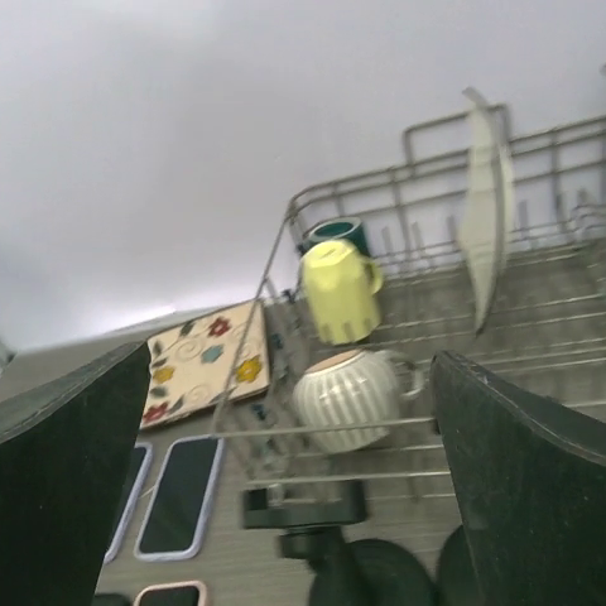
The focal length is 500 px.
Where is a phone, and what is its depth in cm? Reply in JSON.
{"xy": [172, 533], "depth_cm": 52.5}
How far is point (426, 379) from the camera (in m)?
0.55
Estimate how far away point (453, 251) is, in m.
0.73
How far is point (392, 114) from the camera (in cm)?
65.6
